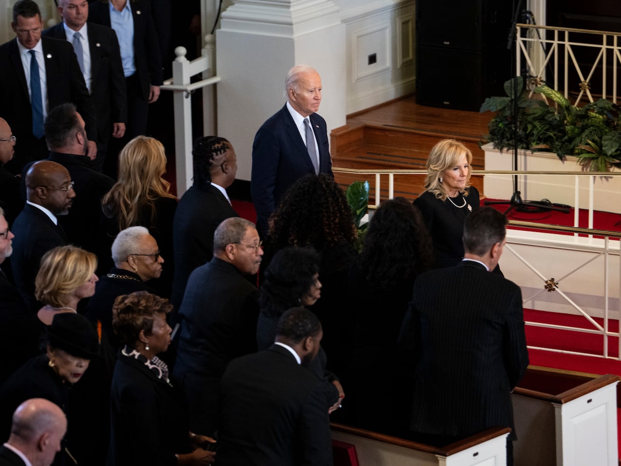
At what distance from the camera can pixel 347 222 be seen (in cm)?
734

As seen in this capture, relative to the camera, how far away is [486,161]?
15.6 metres

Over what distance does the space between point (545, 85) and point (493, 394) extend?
30.7ft

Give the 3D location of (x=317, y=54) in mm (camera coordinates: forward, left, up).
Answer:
(15196, -57, 1365)

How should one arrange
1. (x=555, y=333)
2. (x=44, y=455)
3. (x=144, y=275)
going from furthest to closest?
(x=555, y=333) > (x=144, y=275) > (x=44, y=455)

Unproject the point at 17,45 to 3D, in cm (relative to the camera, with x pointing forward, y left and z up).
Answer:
(1179, 174, 111)

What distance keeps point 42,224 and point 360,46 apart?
361 inches

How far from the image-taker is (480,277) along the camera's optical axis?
6384mm

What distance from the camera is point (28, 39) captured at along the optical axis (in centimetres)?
1164

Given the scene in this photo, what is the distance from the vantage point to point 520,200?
14926mm

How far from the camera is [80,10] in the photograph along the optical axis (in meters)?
12.4

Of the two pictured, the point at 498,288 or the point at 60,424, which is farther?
the point at 498,288

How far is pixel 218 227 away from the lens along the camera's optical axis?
7073 millimetres

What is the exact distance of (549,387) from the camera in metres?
8.67

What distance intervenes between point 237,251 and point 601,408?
1.72 m

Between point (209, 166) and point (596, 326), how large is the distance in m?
4.26

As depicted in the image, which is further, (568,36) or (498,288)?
(568,36)

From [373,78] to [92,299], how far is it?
10.4 m

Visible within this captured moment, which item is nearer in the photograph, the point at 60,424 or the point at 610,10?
the point at 60,424

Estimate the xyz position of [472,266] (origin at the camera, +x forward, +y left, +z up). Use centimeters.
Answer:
(645, -53, -11)

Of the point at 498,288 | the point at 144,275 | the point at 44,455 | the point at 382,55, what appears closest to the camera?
the point at 44,455

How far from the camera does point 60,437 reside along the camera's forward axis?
5026mm

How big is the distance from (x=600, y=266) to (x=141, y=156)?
187 inches
